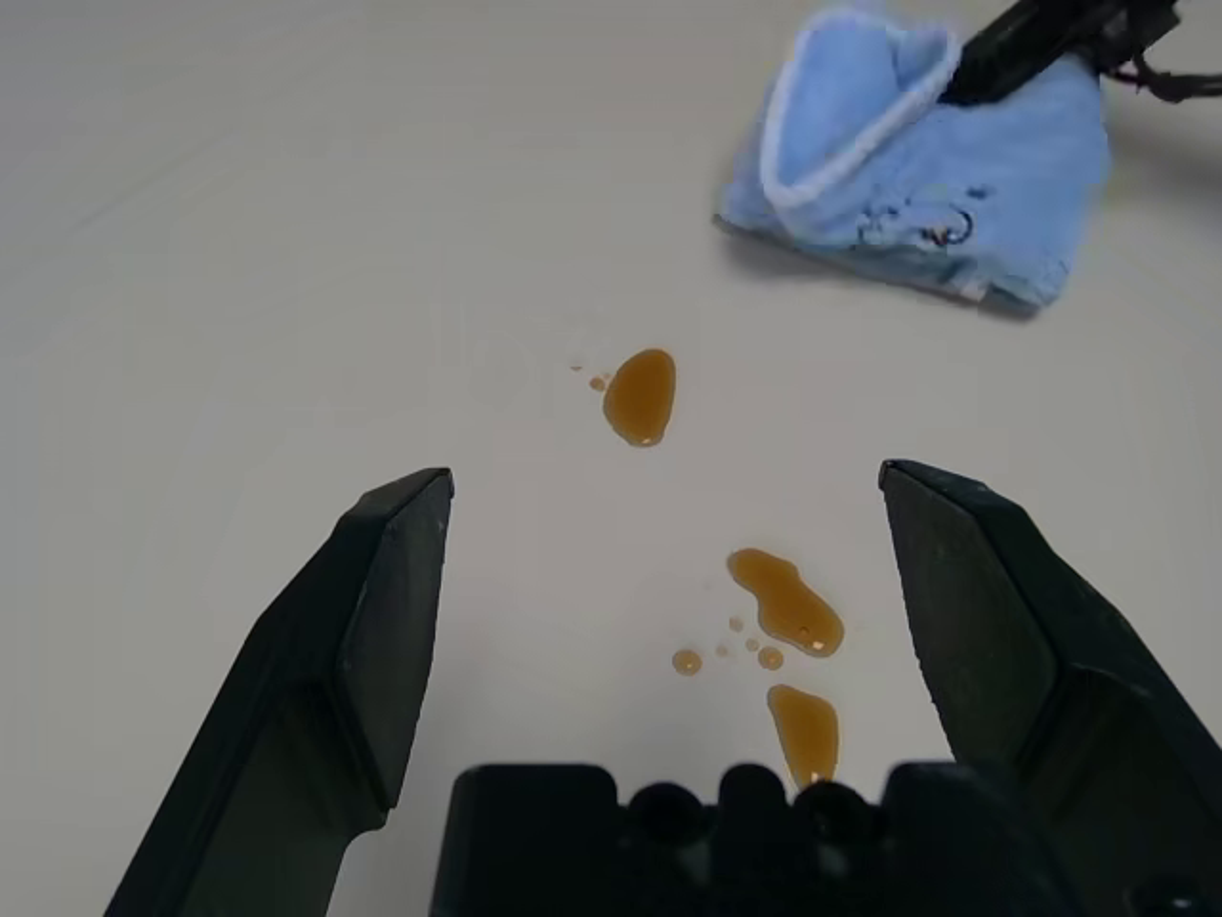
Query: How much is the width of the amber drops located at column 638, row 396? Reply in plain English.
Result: Around 3.0 cm across.
